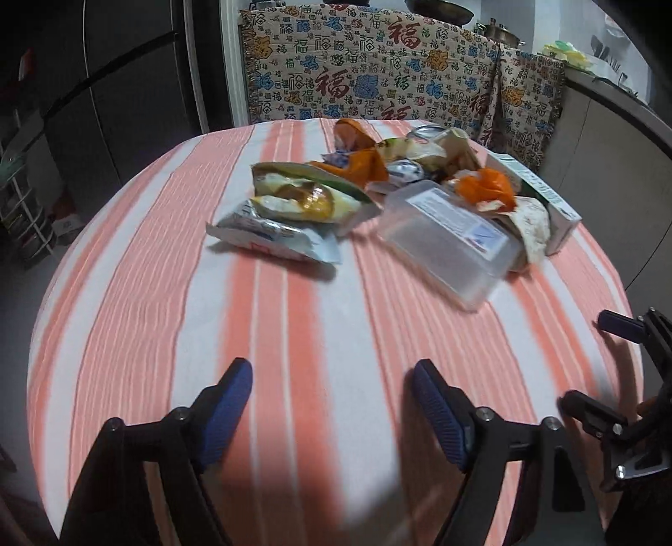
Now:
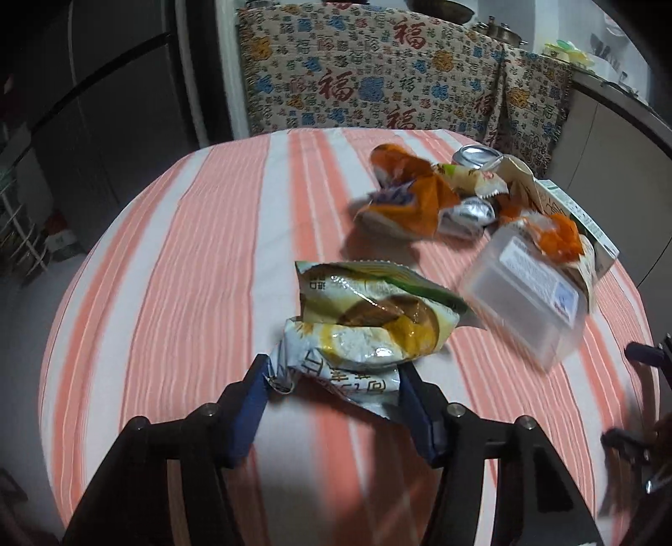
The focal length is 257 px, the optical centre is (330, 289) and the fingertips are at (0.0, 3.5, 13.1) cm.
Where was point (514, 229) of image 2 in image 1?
[442, 185]
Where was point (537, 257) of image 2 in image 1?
[460, 205]
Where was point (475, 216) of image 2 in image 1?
[401, 173]
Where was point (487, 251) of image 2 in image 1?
[399, 195]
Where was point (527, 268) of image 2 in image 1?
[439, 209]
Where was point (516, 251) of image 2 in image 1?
[432, 197]
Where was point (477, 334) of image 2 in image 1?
[387, 267]
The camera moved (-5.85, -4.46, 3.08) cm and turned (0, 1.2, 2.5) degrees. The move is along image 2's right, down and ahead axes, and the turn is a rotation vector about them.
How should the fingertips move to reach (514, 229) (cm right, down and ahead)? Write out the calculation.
Same point in image 1: (442, 185)
Lens distortion: too large to triangulate
Depth by eye ≈ 15.0 cm
Right of the camera ≈ 13.5 cm
Down from the camera ≈ -4.4 cm
From the fingertips = (right, down, depth) - fingertips = (13.5, -4.4, 15.0) - (0.0, 3.5, 13.1) = (13.5, -7.9, 1.9) cm
Would closing now pinch that exact spot? no
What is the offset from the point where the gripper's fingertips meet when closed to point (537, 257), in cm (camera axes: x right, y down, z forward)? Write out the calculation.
Same point in image 1: (460, 205)
Lens distortion: too large to triangulate
Depth by eye ≈ 13.6 cm
Right of the camera ≈ 14.5 cm
Down from the camera ≈ -2.2 cm
From the fingertips = (right, down, depth) - fingertips = (14.5, -2.2, 13.6) - (0.0, 3.5, 13.1) = (14.5, -5.7, 0.5) cm
Would closing now pinch that exact spot? no
